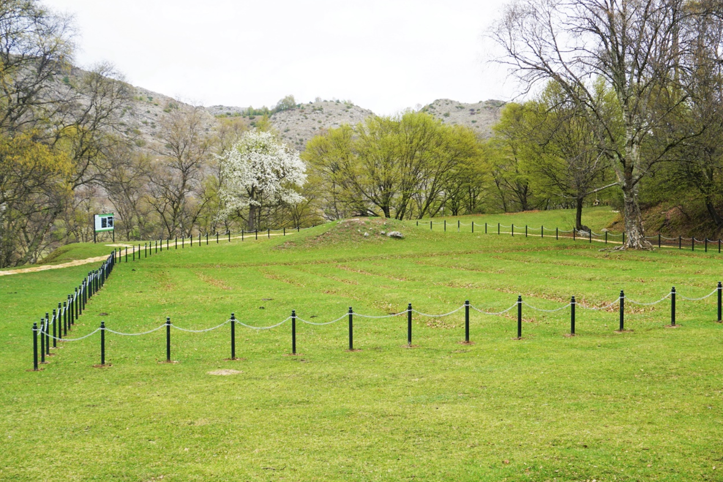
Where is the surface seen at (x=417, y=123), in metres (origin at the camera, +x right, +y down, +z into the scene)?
(6.82, -14.23, 66.83)

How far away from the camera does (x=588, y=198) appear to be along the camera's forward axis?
5983 centimetres

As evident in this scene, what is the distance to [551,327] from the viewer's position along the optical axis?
56.6ft

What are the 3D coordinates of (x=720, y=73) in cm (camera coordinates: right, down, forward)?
(2486, -1157, 3824)

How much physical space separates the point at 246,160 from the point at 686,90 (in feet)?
152

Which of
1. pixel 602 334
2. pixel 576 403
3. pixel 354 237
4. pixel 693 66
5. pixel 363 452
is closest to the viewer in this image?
pixel 363 452

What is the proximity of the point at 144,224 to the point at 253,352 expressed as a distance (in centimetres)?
6899

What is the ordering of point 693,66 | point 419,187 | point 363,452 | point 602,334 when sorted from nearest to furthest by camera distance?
point 363,452 < point 602,334 < point 693,66 < point 419,187

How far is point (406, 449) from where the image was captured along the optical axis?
8.02m

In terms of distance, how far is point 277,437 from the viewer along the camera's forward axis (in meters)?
8.65

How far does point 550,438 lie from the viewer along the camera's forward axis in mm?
8105

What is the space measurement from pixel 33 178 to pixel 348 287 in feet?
76.3

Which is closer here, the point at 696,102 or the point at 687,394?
the point at 687,394

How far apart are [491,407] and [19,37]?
3943cm

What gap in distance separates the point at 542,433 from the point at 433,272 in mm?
23570

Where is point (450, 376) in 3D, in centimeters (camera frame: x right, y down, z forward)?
(195, 297, 1207)

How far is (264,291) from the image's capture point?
27.0 meters

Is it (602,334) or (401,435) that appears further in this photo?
(602,334)

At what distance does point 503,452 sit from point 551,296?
15590 millimetres

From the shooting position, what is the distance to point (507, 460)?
24.3 feet

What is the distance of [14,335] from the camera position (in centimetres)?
1774

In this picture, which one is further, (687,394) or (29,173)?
(29,173)

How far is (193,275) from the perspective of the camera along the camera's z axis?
34.2 m
